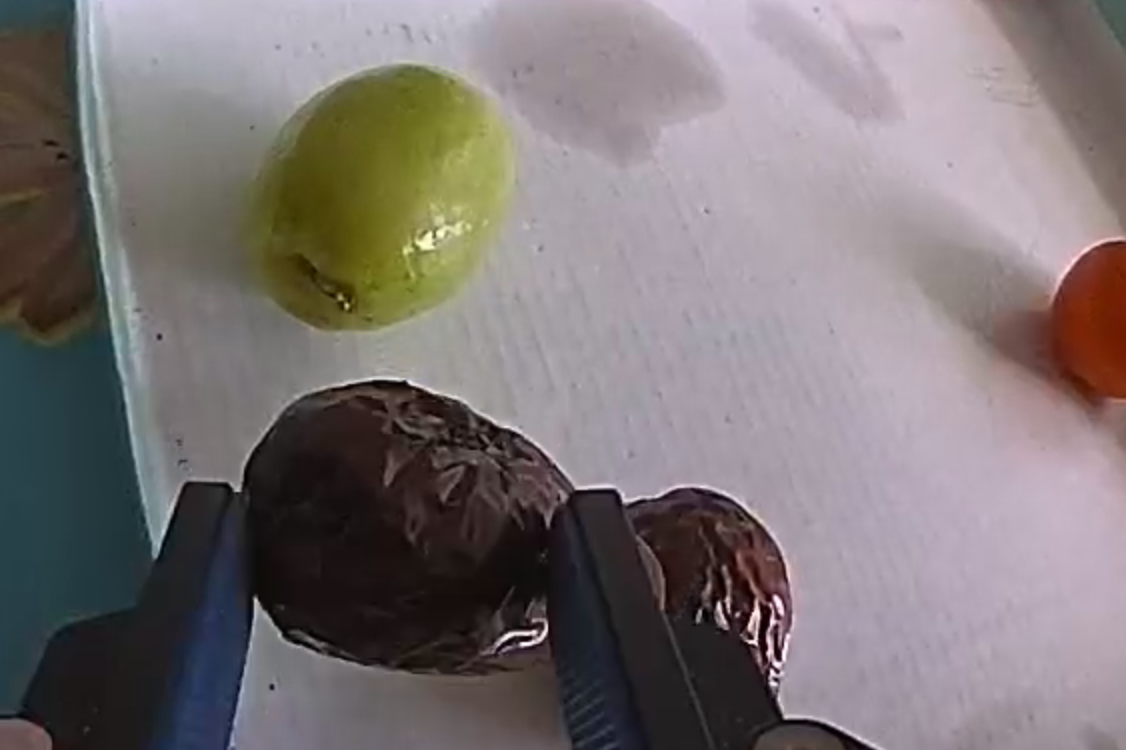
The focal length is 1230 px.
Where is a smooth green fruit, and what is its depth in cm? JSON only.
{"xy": [381, 199], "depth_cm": 18.9}
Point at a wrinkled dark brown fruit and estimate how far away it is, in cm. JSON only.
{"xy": [725, 569], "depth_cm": 16.8}
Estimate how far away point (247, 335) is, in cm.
20.9
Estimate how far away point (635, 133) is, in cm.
26.1
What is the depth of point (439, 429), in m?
0.126
